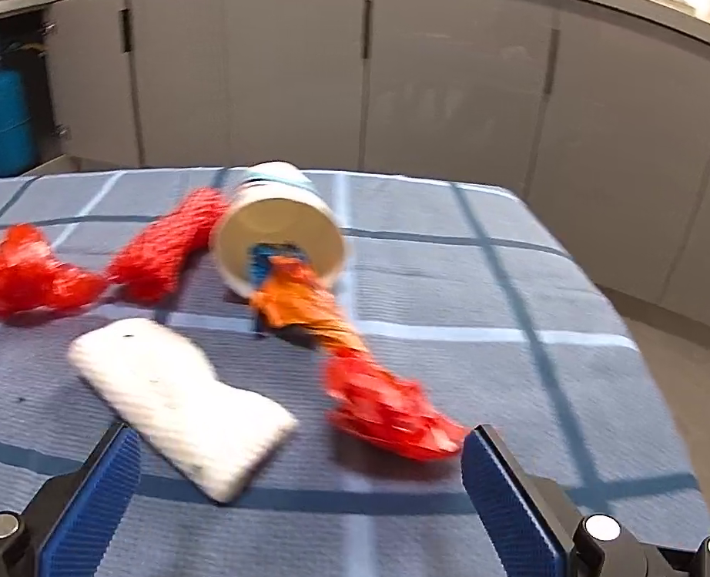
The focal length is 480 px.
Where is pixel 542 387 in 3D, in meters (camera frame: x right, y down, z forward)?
(0.097, 0.049, 0.228)

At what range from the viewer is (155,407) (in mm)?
175

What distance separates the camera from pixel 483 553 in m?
0.15

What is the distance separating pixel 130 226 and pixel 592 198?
100.8 cm

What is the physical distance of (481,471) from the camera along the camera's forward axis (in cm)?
10.6

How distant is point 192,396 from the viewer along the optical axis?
18.2 centimetres

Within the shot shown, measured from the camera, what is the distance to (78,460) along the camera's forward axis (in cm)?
16.8

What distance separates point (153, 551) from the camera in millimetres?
142

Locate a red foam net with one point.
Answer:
[163,251]

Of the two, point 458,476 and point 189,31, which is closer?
point 458,476

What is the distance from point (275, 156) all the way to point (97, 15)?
0.83 m

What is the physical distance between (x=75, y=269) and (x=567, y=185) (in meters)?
1.04

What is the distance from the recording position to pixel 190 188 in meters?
0.38

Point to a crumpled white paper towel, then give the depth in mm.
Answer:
[182, 405], 177 mm

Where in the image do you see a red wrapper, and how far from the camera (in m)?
(386,405), 0.162 m

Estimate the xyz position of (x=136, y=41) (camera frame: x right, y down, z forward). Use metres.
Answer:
(-0.666, -0.798, 1.248)

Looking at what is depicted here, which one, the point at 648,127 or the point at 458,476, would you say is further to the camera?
the point at 648,127

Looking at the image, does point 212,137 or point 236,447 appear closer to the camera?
point 236,447

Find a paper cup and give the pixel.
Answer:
(279, 234)

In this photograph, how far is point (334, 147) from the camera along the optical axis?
1.21 meters

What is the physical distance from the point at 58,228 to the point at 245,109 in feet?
3.43
